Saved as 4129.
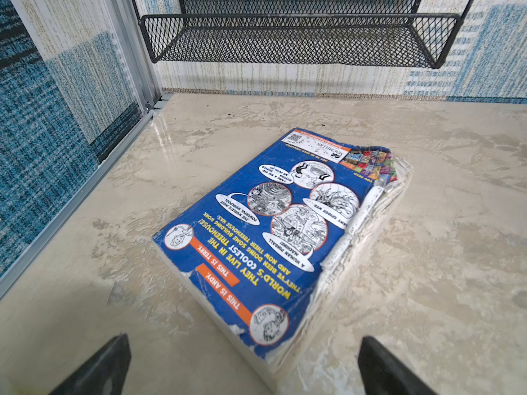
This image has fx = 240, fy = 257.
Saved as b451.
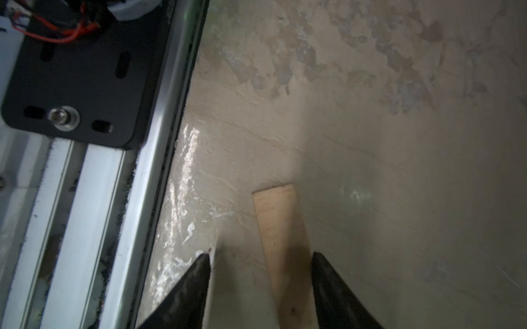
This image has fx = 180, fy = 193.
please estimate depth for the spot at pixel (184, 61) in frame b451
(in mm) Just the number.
119
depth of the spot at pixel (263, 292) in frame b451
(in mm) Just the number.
109
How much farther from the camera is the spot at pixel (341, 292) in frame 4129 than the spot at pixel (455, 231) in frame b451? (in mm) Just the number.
65
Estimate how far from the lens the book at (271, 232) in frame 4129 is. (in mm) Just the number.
184
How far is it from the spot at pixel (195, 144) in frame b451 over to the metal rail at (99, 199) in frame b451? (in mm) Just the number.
62
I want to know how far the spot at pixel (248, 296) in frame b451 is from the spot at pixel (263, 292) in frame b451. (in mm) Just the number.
9
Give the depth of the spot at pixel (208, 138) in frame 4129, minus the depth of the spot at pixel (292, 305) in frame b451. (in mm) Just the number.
224
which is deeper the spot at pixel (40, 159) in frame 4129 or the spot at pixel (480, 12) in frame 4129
spot at pixel (480, 12) in frame 4129
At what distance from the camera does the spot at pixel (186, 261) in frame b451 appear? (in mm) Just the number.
107
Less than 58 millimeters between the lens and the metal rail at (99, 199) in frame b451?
no
